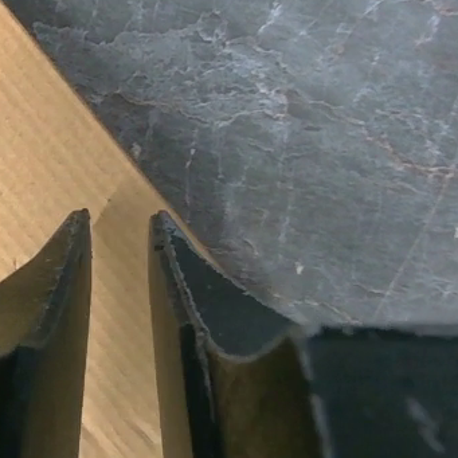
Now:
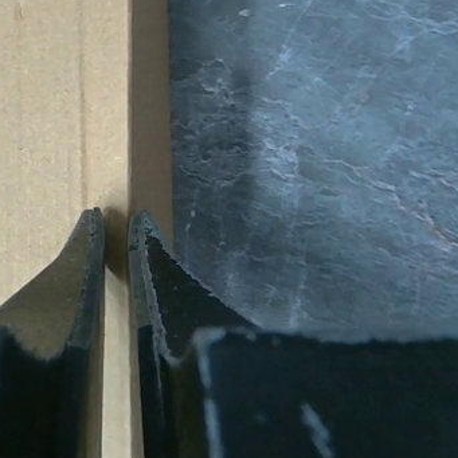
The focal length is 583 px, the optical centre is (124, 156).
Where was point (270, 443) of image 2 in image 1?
on the gripper
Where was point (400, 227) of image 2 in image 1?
[367, 154]
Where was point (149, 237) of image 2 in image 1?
on the gripper
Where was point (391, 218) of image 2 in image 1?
[360, 147]
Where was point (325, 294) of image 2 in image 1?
[309, 212]
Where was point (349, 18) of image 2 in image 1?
out of view
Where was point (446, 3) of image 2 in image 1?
out of view
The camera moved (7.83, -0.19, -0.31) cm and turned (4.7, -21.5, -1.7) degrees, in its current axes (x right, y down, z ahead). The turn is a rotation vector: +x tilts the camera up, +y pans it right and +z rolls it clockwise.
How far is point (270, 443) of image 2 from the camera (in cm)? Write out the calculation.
Same point in image 1: it moves with the camera, so can't triangulate
Depth by eye ≈ 3.0 cm
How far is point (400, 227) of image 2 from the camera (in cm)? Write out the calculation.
Same point in image 1: (367, 154)
Lens distortion: small
Without the rotation = (367, 154) rotated by (-4.7, 21.5, 1.7) degrees = (691, 222)
Parallax in x = 691 − 400 = 291 px
Pixels from centre = 691 − 124 = 567 px
Depth = (focal length × move right − pixels from centre × move ahead) / parallax = (583 × 7.83 − 567 × (-0.31)) / 291 = (4564.89 − (-175.77)) / 291 = 4740.66 / 291 = 16.3 cm
